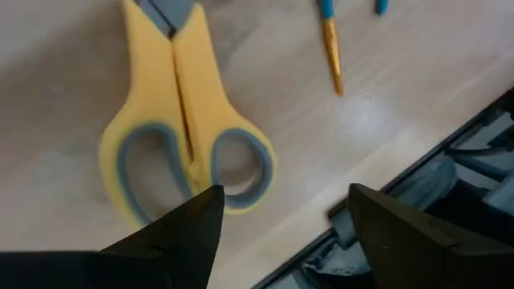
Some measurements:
Which way is the yellow scissors at x=181, y=128 from the gripper, left or right?
left

What's the forward offset of the black table frame rail at x=438, y=148 from the fingertips along the tool axis? Use m.
0.100 meters

Gripper needs to go left or right to reach the black table frame rail at x=438, y=148?
right

camera to the yellow scissors at x=181, y=128 distance pls
Use m.
0.093 meters

